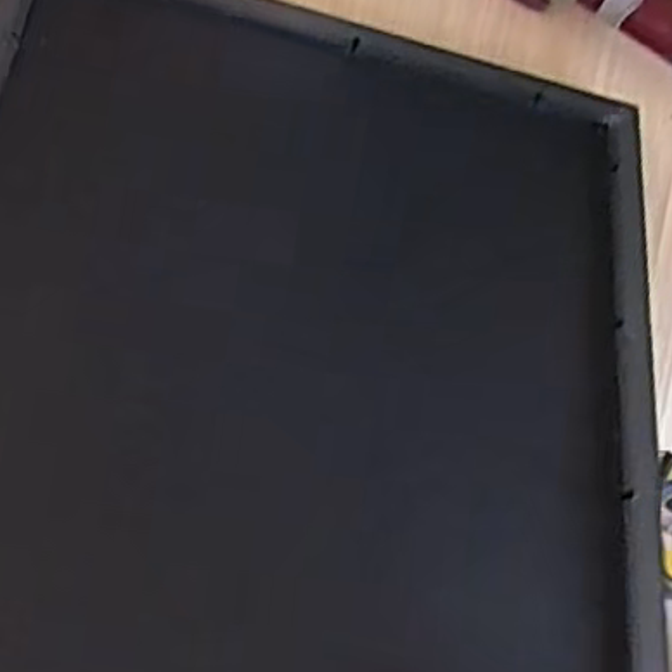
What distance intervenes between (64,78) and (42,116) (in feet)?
0.079

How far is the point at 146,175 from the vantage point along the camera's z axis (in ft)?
1.563

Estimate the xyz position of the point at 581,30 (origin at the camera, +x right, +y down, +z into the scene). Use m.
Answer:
(0.136, -0.172, 0.602)

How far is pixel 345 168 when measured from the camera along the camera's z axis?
51.4 cm

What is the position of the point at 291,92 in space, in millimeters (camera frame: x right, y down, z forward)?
(-24, -122, 516)

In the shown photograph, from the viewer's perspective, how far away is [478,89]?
0.552 meters

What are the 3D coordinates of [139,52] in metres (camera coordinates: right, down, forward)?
(-0.097, -0.138, 0.492)

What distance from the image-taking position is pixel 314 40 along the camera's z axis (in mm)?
529

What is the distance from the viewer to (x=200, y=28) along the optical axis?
508mm

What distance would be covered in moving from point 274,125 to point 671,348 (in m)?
0.269

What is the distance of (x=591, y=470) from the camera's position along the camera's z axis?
1.506 ft

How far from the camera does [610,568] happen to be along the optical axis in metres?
0.438

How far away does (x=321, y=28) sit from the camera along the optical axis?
0.532 metres

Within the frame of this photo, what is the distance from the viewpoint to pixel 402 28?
22.39 inches
